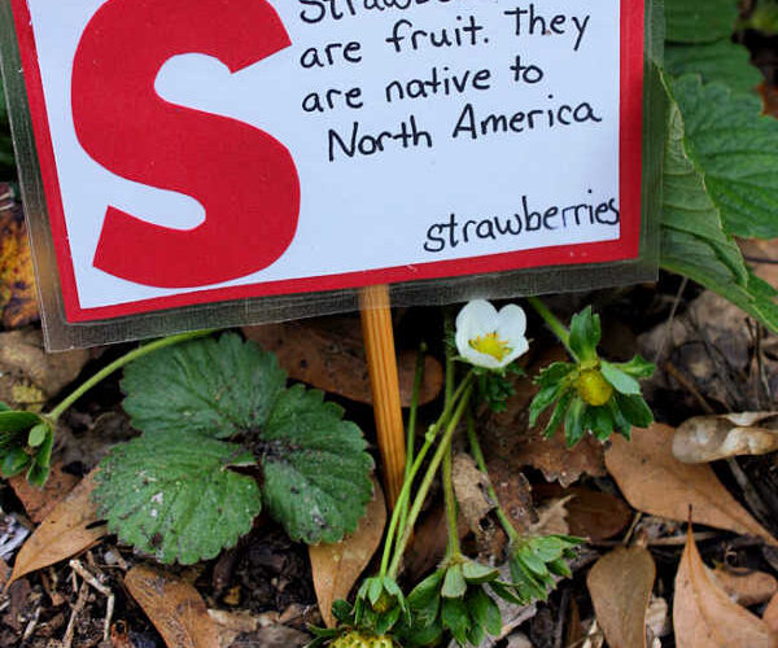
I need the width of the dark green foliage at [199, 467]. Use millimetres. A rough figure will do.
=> 86 millimetres
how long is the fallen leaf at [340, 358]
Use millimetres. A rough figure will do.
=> 76 millimetres
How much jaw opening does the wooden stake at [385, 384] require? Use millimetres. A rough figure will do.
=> 9 millimetres
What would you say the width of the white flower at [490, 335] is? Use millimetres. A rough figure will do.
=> 25 millimetres
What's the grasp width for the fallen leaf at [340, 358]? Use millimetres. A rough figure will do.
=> 28 millimetres
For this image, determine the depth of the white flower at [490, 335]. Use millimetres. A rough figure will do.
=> 404 millimetres
